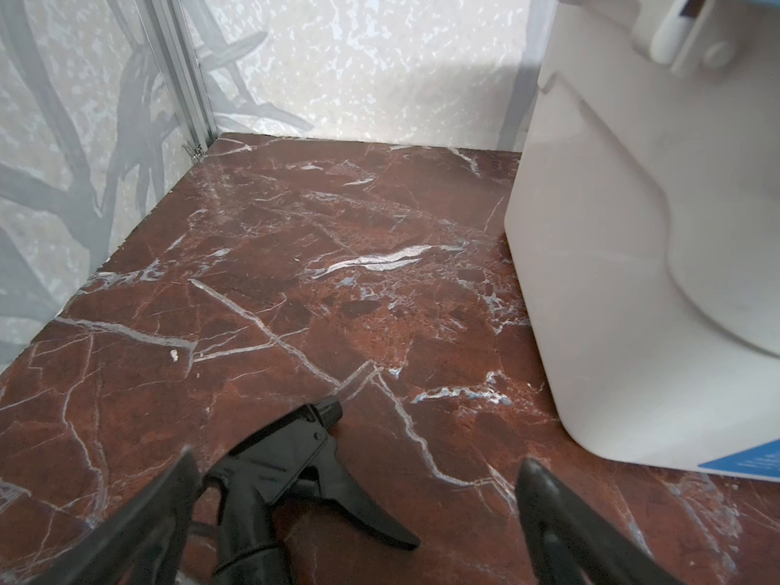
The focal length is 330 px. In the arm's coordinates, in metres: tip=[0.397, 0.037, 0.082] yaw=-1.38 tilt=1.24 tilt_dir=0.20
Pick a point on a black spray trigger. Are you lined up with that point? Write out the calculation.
Black spray trigger: pixel (293, 471)
Where the gripper would land if it went straight down: (355, 536)
Gap right in the picture: about -0.026 m
Gap up in the picture: about 0.017 m
Picture right, in the arm's axes = (cos(yaw), sin(yaw)) = (cos(-1.38), sin(-1.38)) = (0.190, -0.982)
Picture up, in the arm's axes = (-sin(yaw), cos(yaw)) = (0.982, 0.190)
Move = gap right * picture right + gap up * picture up = -0.026 * (0.190, -0.982) + 0.017 * (0.982, 0.190) = (0.012, 0.029) m
Goal = tip + move = (0.397, 0.037) + (0.012, 0.029) = (0.409, 0.066) m
Distance to move = sqrt(0.012^2 + 0.029^2) = 0.031 m
Lined up (within 0.02 m)? 0.031 >= 0.02, so no
